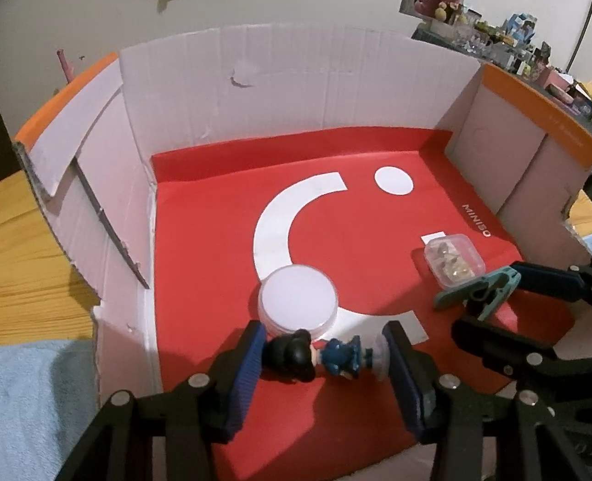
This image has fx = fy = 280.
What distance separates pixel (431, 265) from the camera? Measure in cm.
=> 15.4
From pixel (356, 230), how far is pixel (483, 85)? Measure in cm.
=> 17.9
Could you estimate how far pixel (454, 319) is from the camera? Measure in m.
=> 0.138
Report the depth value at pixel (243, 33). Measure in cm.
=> 13.5
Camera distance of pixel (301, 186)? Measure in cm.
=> 19.9
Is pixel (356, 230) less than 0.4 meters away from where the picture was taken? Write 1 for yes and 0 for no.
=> 1
